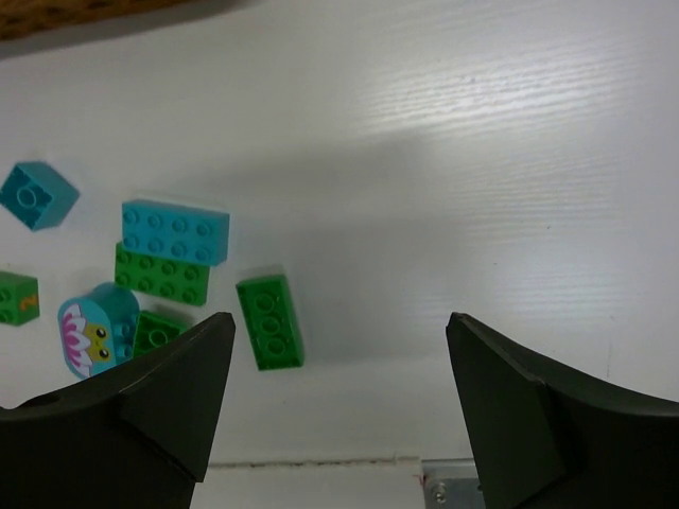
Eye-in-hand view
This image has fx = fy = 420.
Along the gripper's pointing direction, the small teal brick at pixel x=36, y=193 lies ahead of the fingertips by one hundred twenty-two millimetres.
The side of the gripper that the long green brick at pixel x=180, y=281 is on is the left.
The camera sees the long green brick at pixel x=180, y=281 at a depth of two hundred seventy-five millimetres.
